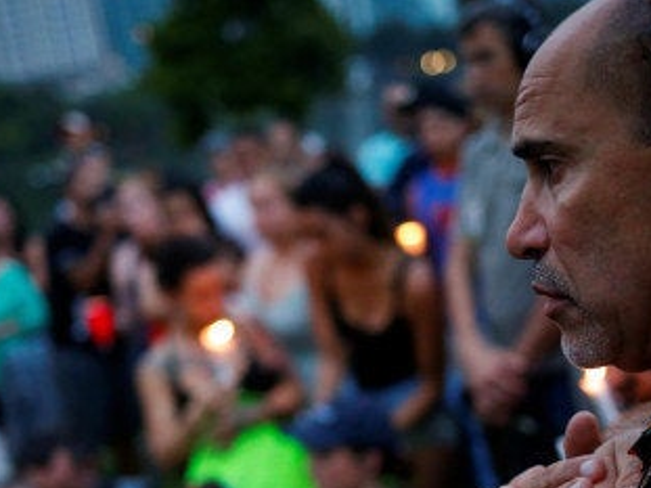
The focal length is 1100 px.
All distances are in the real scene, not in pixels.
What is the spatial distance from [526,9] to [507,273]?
0.89m

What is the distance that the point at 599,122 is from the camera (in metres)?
1.25

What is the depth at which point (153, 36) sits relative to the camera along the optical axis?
38331 millimetres

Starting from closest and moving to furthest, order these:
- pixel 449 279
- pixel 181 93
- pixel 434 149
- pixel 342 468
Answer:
pixel 342 468 → pixel 449 279 → pixel 434 149 → pixel 181 93

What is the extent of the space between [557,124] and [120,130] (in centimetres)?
6440

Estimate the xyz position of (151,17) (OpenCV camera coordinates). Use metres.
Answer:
(-6.36, -8.26, 40.15)

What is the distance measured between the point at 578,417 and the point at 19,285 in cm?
598

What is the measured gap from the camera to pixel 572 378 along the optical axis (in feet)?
11.0

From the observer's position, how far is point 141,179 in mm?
7958

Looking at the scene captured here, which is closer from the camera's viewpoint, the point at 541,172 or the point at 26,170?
the point at 541,172

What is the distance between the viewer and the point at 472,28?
3.71 metres

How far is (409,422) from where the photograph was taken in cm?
406

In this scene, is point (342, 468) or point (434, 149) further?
point (434, 149)

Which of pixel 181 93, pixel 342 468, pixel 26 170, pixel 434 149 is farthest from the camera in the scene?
pixel 181 93

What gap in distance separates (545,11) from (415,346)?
1.43 m

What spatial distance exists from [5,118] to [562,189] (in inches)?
2221

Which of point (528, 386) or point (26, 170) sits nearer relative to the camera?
point (528, 386)

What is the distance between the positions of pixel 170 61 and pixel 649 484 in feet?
126

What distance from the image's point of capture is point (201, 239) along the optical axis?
4964mm

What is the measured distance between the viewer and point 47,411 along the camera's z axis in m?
6.32

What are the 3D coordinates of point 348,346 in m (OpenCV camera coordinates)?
(0.09, 0.40, 4.26)

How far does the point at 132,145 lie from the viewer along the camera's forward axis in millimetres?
61901

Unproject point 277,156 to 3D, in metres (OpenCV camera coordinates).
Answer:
(-0.45, -0.83, 10.35)
